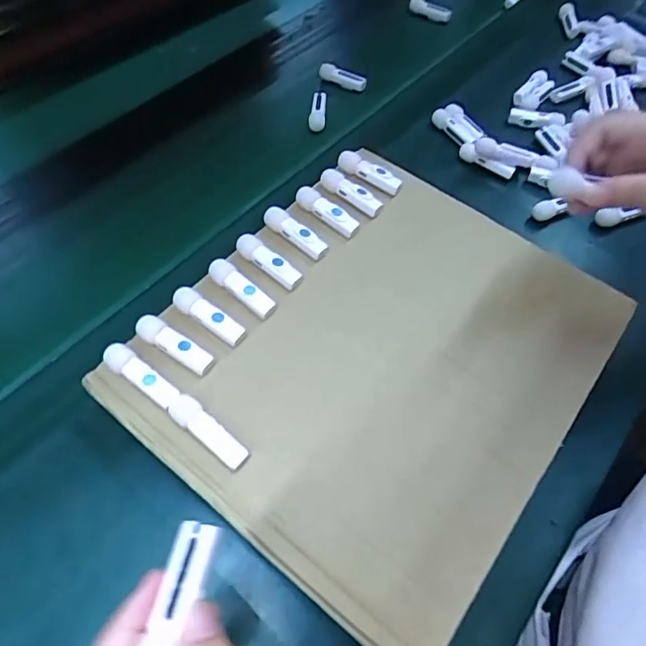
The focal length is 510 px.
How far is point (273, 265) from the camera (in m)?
0.42
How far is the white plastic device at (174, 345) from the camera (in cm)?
38.2
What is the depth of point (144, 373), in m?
0.36
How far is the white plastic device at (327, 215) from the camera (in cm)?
45.9
